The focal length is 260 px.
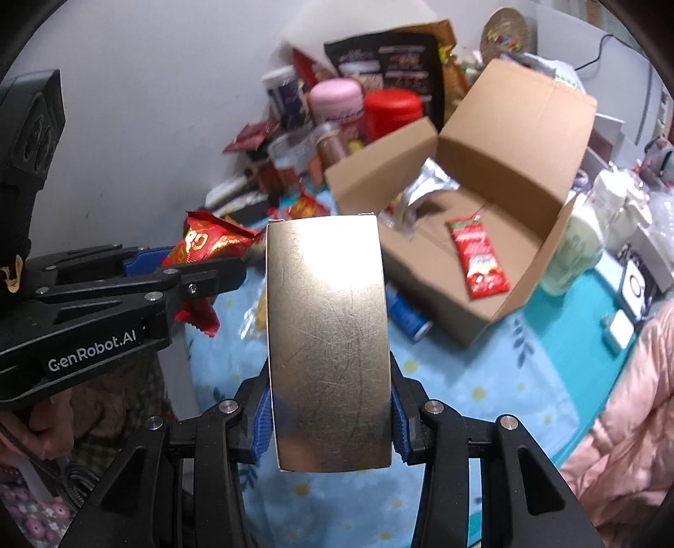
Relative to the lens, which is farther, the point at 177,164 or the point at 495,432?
the point at 177,164

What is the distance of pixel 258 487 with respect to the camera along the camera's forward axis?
23.0 cm

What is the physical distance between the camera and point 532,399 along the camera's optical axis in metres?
0.214

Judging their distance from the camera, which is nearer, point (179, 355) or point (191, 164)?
point (191, 164)

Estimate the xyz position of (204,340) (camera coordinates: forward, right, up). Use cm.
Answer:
(35.3, -19.1, -8.0)

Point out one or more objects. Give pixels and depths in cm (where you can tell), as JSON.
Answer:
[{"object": "open cardboard box", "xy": [426, 270]}, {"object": "gold box", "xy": [327, 337], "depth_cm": 8.9}]

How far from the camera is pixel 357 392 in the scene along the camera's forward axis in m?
0.085

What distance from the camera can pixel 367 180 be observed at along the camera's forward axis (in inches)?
12.94

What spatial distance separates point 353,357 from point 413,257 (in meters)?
0.287

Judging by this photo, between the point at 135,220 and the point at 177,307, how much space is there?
628 mm

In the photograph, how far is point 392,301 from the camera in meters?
0.295

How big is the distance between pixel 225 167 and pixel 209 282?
1.759 feet

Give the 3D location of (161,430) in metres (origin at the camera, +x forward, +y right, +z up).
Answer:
(0.058, -0.052, -0.043)

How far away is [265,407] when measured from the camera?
0.081 m

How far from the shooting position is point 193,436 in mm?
63

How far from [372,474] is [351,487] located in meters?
0.028

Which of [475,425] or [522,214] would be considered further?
[522,214]

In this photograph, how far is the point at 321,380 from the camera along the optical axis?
87mm
